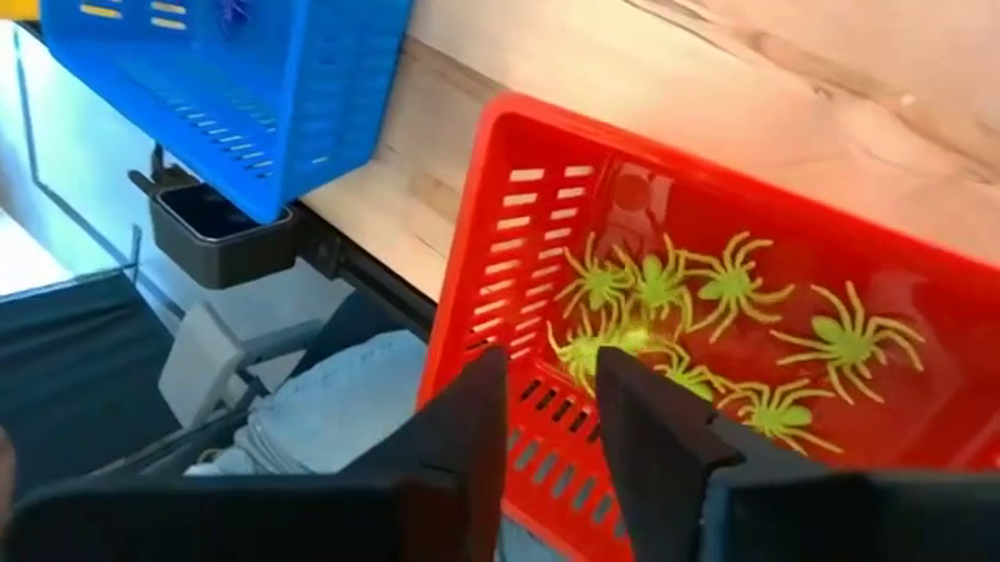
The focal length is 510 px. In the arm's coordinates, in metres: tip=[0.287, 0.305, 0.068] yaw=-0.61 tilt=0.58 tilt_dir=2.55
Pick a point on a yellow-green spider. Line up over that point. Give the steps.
Yellow-green spider: at (849, 341)
Going straight down, the gripper lands at: (660, 273)
Gap right in the image ≈ 0.054 m
Gap up in the image ≈ -0.010 m
Image right, in the arm's axes = (cos(yaw), sin(yaw)) = (cos(-0.61), sin(-0.61)) = (0.820, -0.573)
Image up, in the arm's axes = (-sin(yaw), cos(yaw)) = (0.573, 0.820)
Move = gap right · image right + gap up · image up = 0.054 · (0.820, -0.573) + (-0.010) · (0.573, 0.820) = (0.039, -0.039) m
Target = tip + move = (0.287, 0.305) + (0.039, -0.039) = (0.326, 0.266) m
Distance to move = √(0.039² + (-0.039)²) = 0.055 m
Lined up before the move (within 0.02 m)? 0.055 ≥ 0.02, so no
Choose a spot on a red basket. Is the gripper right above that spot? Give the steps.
Red basket: at (571, 178)
Going straight down, the gripper lands at: (660, 273)
Gap right in the image ≈ -0.026 m
Gap up in the image ≈ 0.030 m
Image right, in the arm's axes = (cos(yaw), sin(yaw)) = (cos(-0.61), sin(-0.61)) = (0.820, -0.573)
Image up, in the arm's axes = (-sin(yaw), cos(yaw)) = (0.573, 0.820)
Move = gap right · image right + gap up · image up = -0.026 · (0.820, -0.573) + 0.030 · (0.573, 0.820) = (-0.004, 0.039) m
Target = tip + move = (0.287, 0.305) + (-0.004, 0.039) = (0.283, 0.344) m
Distance to move = √((-0.004)² + 0.039²) = 0.039 m
Lined up (within 0.02 m)? 0.039 ≥ 0.02, so no
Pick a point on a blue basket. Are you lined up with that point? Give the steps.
Blue basket: at (247, 80)
Going straight down, the gripper lands at: (660, 273)
Gap right in the image ≈ -0.200 m
Gap up in the image ≈ 0.059 m
Image right, in the arm's axes = (cos(yaw), sin(yaw)) = (cos(-0.61), sin(-0.61)) = (0.820, -0.573)
Image up, in the arm's axes = (-sin(yaw), cos(yaw)) = (0.573, 0.820)
Move = gap right · image right + gap up · image up = -0.200 · (0.820, -0.573) + 0.059 · (0.573, 0.820) = (-0.130, 0.163) m
Target = tip + move = (0.287, 0.305) + (-0.130, 0.163) = (0.157, 0.468) m
Distance to move = √((-0.130)² + 0.163²) = 0.208 m
Lined up (within 0.02 m)? 0.208 ≥ 0.02, so no
